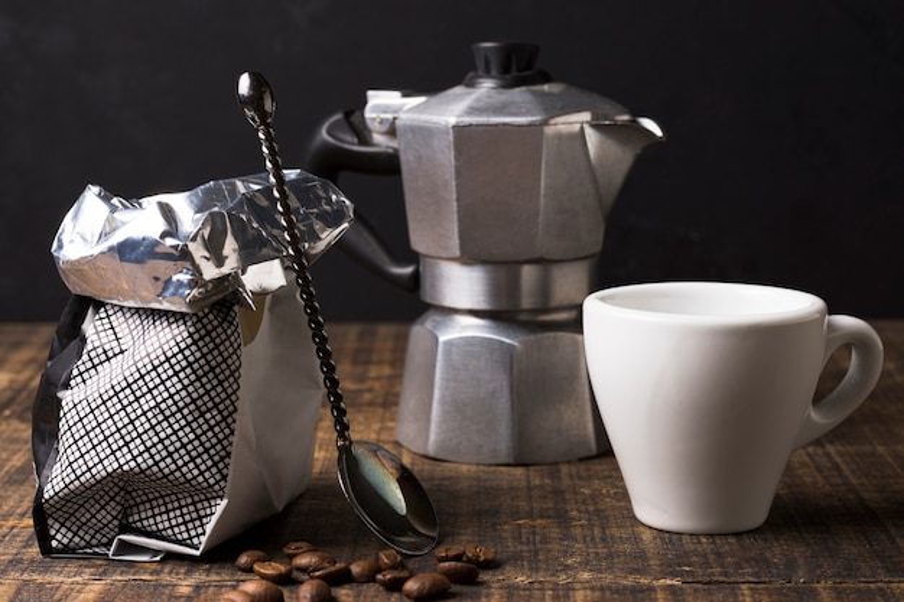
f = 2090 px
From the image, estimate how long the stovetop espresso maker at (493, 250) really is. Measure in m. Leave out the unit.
0.127
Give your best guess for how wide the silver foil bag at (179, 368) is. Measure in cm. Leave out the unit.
7.1
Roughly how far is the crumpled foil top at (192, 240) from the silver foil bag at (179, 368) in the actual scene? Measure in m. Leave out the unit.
0.035
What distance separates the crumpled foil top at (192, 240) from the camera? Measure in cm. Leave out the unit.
52.4
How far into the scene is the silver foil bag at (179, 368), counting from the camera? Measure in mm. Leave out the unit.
536
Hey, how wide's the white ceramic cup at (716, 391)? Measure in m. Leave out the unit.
0.075
